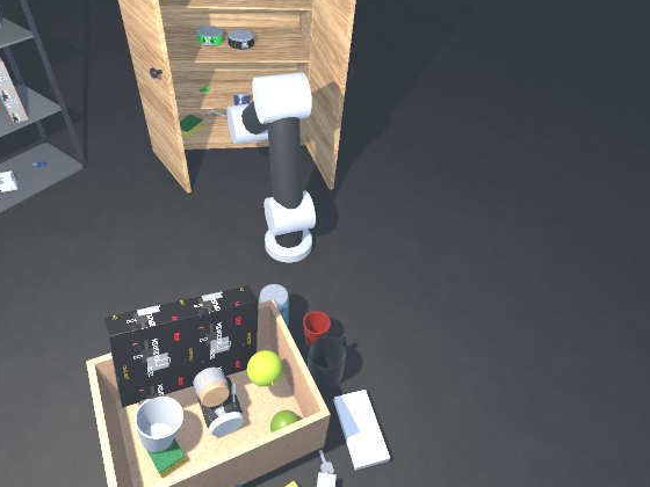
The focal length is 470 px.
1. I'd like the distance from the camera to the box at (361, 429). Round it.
103 centimetres.
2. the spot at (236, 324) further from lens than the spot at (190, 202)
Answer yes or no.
No.
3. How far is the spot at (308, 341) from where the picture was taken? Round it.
117 centimetres.
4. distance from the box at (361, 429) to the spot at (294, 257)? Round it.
53 centimetres.
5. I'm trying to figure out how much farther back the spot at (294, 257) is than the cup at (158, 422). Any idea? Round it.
39 centimetres.
